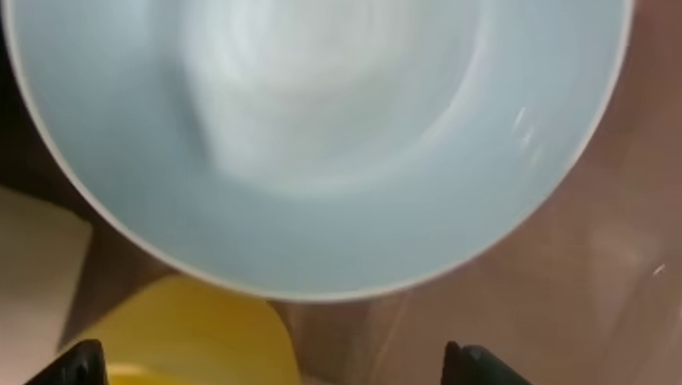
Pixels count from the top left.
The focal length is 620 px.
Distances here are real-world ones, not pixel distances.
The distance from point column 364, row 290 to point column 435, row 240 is 20 mm.
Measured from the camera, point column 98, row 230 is 192 mm away.
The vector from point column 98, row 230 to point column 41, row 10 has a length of 91 mm.
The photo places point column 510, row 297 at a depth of 207 mm.
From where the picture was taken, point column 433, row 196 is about 149 mm away.
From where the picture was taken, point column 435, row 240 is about 136 mm away.
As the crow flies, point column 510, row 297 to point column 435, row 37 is 92 mm.
